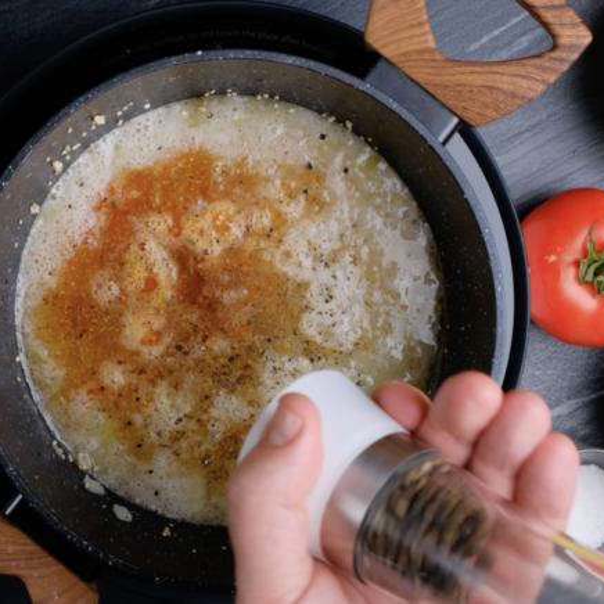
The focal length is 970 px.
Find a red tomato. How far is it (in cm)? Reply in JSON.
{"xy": [568, 254], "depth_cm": 45.0}
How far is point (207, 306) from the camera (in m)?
0.448
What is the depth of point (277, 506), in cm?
31.6
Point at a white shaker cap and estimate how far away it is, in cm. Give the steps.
Pixel: (337, 435)
Edge pixels: (312, 554), (344, 374)
Size in pixels = sqrt((344 - 312)**2 + (554 - 374)**2) = 183 px
Actual size ~ 6.0 cm
Depth = focal length * actual size / size in pixels = 970 * 6.0 / 183 = 31.8 cm
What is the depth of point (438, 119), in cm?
39.8
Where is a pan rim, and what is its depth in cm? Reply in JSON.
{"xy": [47, 132], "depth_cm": 39.5}
